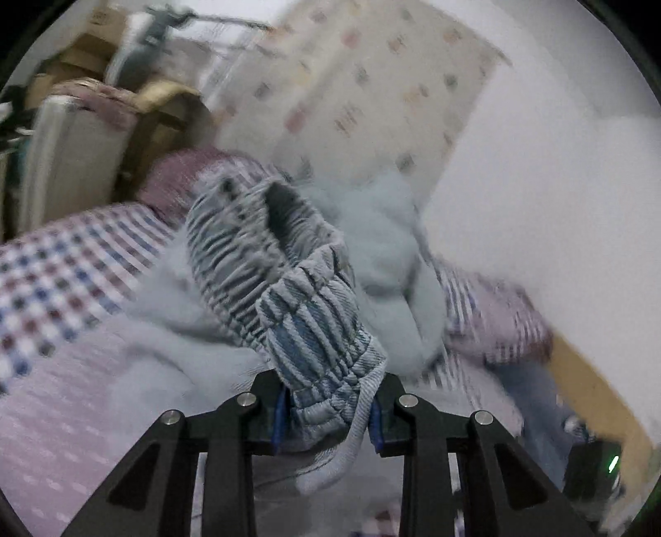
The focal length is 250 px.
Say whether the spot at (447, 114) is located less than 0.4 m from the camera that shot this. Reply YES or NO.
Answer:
NO.
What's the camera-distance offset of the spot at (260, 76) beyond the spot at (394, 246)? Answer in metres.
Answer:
0.412 m.
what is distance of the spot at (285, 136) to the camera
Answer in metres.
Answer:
1.058 m.
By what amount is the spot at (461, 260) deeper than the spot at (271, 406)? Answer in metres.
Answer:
1.165 m.
